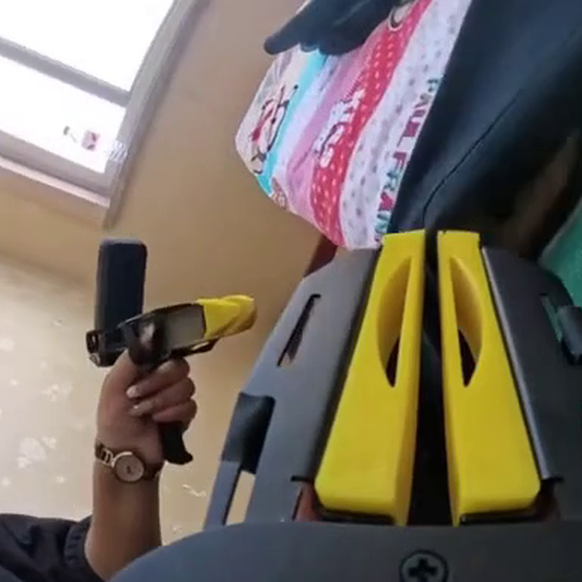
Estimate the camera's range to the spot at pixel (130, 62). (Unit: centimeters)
146.8 centimeters
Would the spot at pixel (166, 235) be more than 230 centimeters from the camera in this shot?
no
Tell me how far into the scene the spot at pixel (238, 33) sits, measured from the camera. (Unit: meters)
1.321 meters
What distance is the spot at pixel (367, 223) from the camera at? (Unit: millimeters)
392 millimeters
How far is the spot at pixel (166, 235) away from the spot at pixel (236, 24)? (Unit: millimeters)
793 millimeters
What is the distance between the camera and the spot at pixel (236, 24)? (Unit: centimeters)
130.8 centimeters
